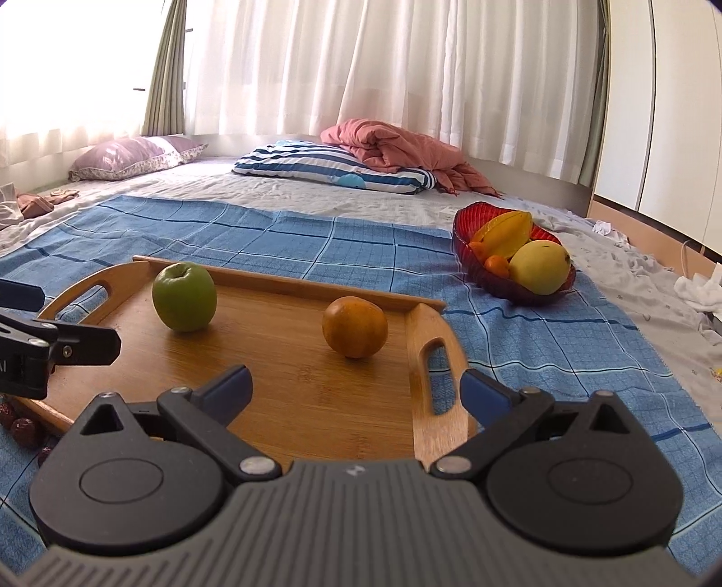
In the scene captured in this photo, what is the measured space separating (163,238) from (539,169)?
5.677 ft

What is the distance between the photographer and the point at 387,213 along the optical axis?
2.693 feet

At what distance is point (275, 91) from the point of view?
1478mm

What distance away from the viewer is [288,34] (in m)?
1.334

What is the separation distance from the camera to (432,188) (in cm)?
129.7

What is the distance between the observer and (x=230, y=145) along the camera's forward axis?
1.609 meters

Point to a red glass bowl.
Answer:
(496, 280)

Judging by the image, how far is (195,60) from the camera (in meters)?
1.370

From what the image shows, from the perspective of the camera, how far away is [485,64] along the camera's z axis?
131.9cm

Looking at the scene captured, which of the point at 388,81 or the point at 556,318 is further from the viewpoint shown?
the point at 388,81

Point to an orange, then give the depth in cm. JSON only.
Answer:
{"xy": [354, 328], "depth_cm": 25.4}

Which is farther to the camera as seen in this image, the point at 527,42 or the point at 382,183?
the point at 527,42

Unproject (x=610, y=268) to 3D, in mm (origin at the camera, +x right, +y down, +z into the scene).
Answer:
(613, -46, 643)

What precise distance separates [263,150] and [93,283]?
1081mm

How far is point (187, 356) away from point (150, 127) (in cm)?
166.9

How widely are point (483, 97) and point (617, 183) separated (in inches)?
30.35

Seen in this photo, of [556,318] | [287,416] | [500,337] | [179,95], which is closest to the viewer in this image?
[287,416]

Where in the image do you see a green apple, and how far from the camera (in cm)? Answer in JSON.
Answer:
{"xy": [184, 296], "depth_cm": 25.2}

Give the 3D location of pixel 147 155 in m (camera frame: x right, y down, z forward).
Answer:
(-0.906, -0.575, 1.176)

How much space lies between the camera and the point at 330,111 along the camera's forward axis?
4.940 feet

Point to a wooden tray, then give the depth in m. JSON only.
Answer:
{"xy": [293, 375], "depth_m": 0.252}
